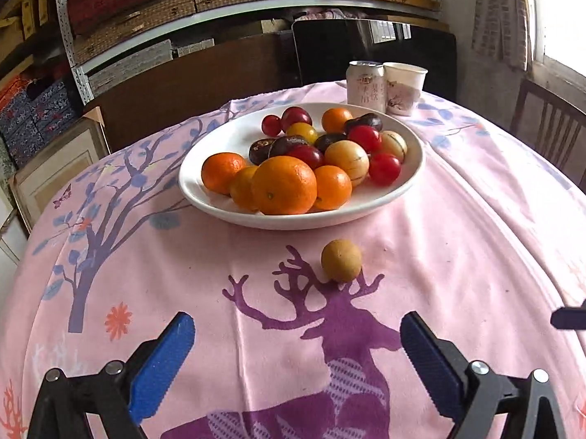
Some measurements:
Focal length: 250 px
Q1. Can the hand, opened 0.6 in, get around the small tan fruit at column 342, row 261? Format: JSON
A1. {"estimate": false}

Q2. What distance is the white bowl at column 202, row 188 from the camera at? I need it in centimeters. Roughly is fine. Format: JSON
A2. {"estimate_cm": 23}

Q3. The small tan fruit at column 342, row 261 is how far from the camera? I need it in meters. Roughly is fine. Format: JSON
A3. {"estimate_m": 0.15}

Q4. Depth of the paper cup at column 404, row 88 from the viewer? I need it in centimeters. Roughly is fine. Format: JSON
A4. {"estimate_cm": 31}

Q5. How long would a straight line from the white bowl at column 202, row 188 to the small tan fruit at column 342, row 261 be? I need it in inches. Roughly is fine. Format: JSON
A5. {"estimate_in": 6}

